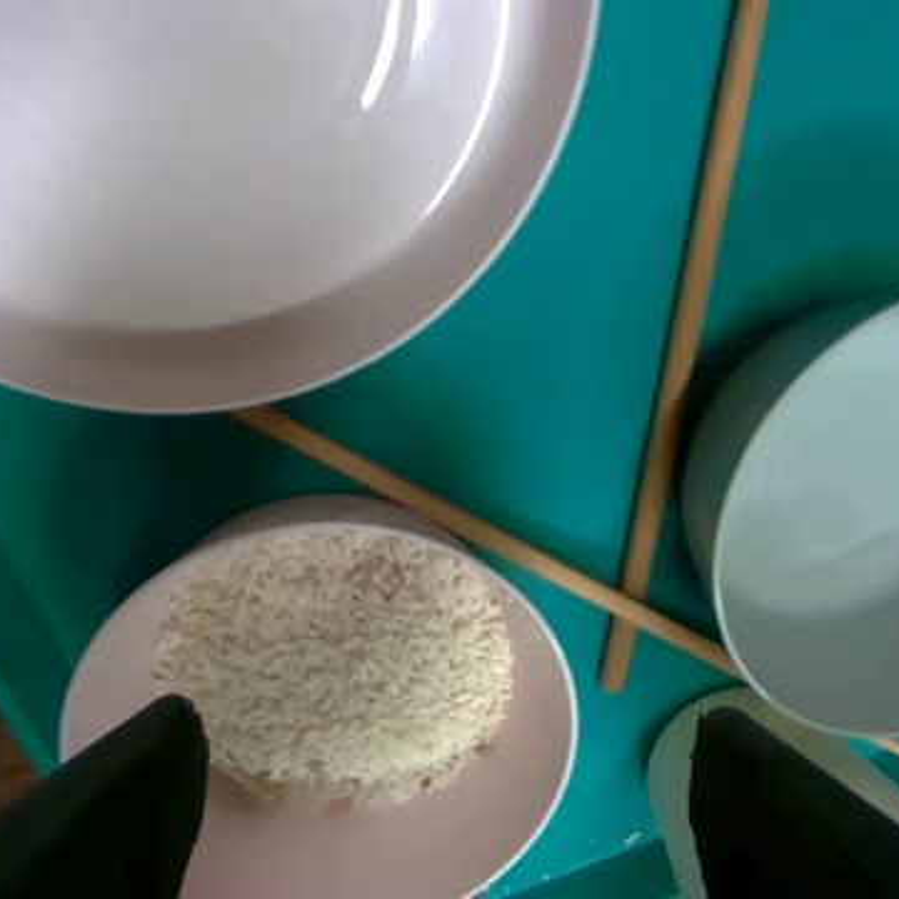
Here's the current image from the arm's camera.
(1) left or right of the jaws: the round white plate near (158, 201)
Solution: left
(2) What distance is the teal tray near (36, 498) from the robot's fingertips, in centimetres?
Solution: about 16 centimetres
(3) From the camera, how far is the round white plate near (158, 201), in centimetres?
Solution: about 19 centimetres
(4) Estimate the vertical offset, in the end effector's frame, from the end-effector axis to the round white plate near (158, 201). [centimetres]
Solution: up by 4 centimetres
